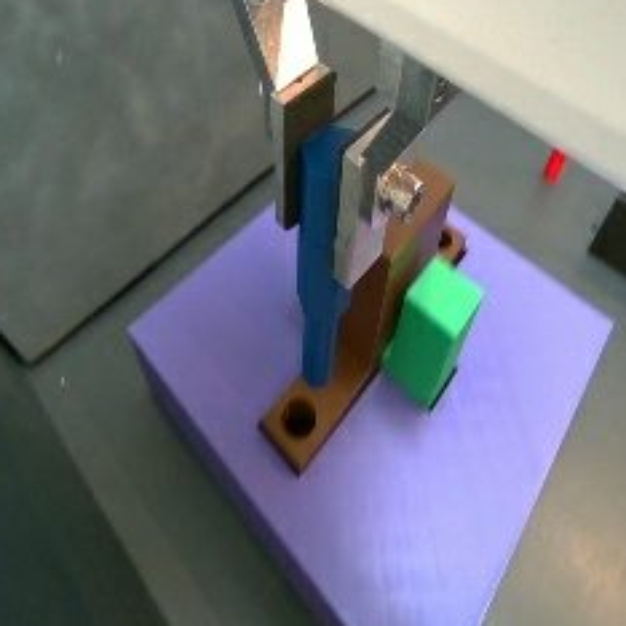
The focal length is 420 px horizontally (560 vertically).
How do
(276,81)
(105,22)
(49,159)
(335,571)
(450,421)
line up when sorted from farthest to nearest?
(105,22), (49,159), (450,421), (335,571), (276,81)

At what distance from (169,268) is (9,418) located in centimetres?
15.8

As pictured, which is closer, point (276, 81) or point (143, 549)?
point (276, 81)

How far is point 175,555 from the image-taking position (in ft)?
0.83

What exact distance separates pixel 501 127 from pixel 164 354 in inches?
17.08

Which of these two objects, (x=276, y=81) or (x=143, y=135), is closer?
(x=276, y=81)

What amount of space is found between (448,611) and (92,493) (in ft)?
0.73

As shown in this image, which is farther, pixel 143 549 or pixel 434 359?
pixel 143 549

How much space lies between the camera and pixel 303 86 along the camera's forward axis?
13.2cm

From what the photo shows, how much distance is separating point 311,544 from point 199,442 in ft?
0.29

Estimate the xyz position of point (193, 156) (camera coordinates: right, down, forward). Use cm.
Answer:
(-10.9, -10.8, 38.2)

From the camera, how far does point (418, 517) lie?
218 mm

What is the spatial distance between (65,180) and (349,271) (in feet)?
0.93

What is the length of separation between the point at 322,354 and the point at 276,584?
12.2 cm

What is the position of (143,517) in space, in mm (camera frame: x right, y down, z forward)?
(-109, 99, 264)

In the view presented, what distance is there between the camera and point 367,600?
0.649 feet

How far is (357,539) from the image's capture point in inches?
8.31

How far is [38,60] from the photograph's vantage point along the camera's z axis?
1.016 feet

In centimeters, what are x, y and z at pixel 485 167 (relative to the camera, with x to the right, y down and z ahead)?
(18.6, -11.8, 45.7)

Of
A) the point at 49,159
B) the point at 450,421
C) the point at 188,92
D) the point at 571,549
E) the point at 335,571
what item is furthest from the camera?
the point at 188,92

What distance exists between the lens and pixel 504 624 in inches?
9.59

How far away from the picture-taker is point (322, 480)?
0.23 m

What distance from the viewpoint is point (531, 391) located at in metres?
0.26
